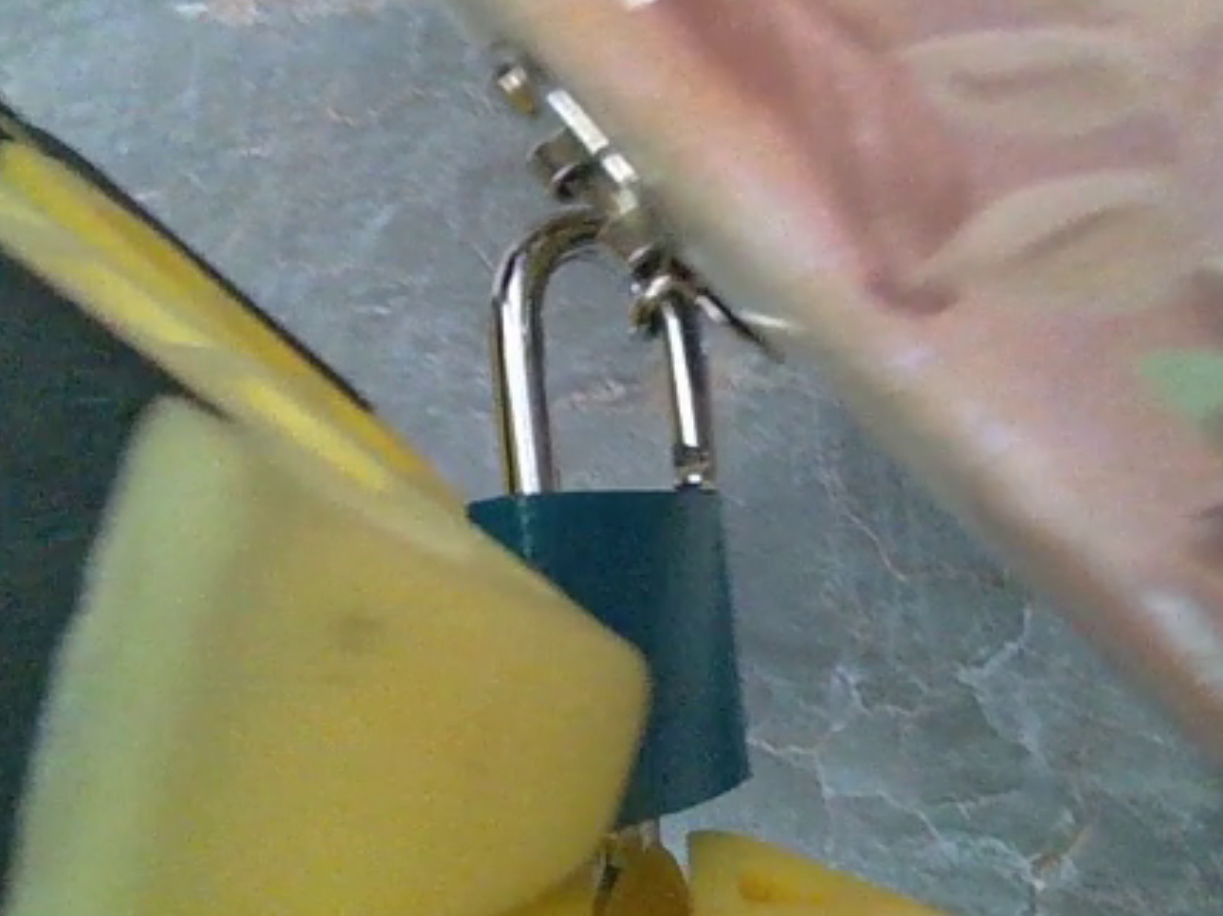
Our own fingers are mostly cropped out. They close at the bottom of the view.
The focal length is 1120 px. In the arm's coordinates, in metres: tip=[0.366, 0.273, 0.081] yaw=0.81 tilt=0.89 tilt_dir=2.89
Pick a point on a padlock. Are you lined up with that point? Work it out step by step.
Padlock: pixel (635, 556)
Going straight down, the gripper lands at: (655, 886)
Error right in the image ≈ 0.005 m
Error up in the image ≈ 0.025 m
Image right, in the arm's axes = (cos(yaw), sin(yaw)) = (cos(0.81), sin(0.81)) = (0.689, 0.724)
Image up, in the arm's axes = (-sin(yaw), cos(yaw)) = (-0.724, 0.689)
Move = error right × image right + error up × image up = 0.005 × (0.689, 0.724) + 0.025 × (-0.724, 0.689) = (-0.015, 0.021) m
Goal = tip + move = (0.366, 0.273) + (-0.015, 0.021) = (0.351, 0.294) m
Distance to move = √((-0.015)² + 0.021²) = 0.026 m
Lined up (within 0.02 m)? 0.026 ≥ 0.02, so no
